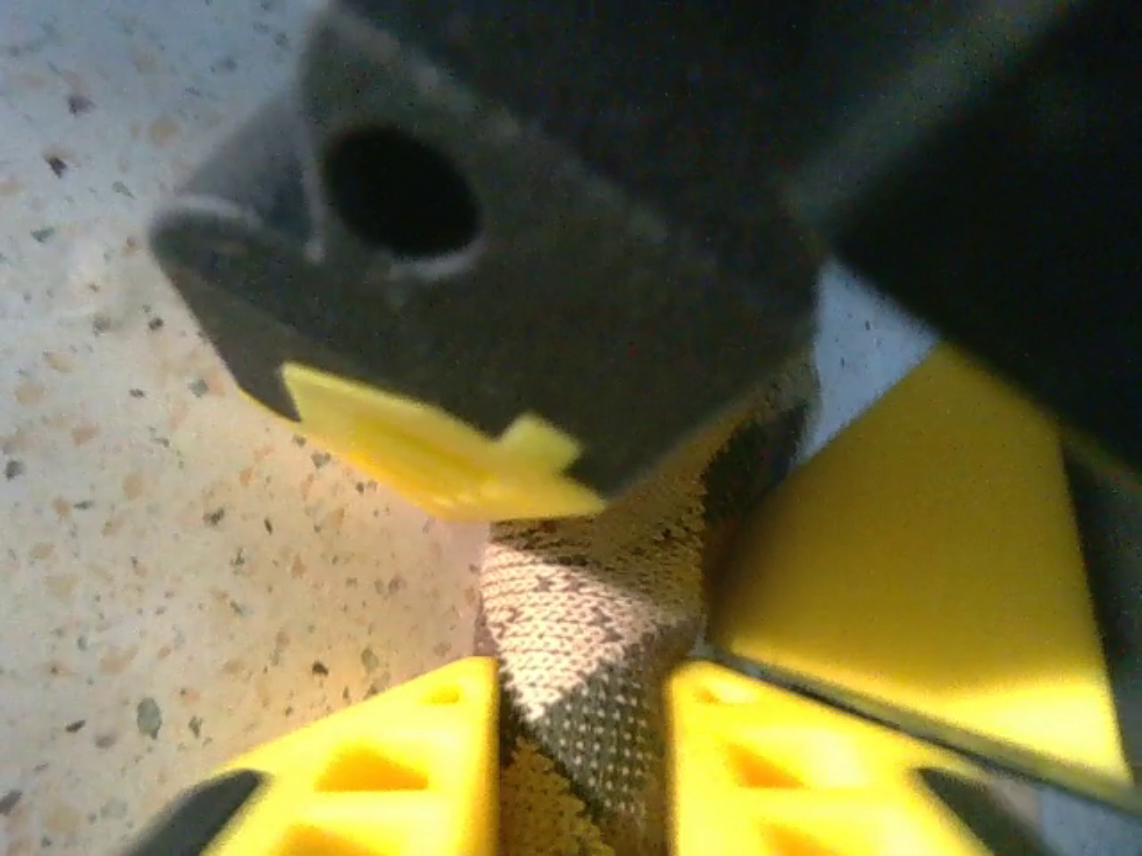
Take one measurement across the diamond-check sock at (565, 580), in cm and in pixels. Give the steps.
Actual size ≈ 3.3 cm
Opposite edges: (483, 553), (703, 627)
Apparent size = sqrt((703 - 483)^2 + (627 - 553)^2) = 232 px
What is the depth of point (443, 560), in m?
0.107
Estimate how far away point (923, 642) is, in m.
0.066
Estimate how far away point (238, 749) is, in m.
0.088
